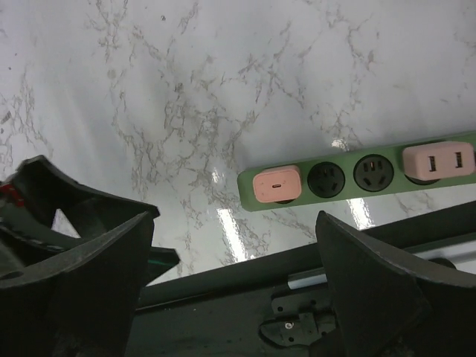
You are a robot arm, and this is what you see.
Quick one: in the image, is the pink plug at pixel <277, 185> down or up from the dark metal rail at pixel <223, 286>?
up

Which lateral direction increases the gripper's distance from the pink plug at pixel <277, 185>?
left

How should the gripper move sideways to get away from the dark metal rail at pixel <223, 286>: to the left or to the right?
right

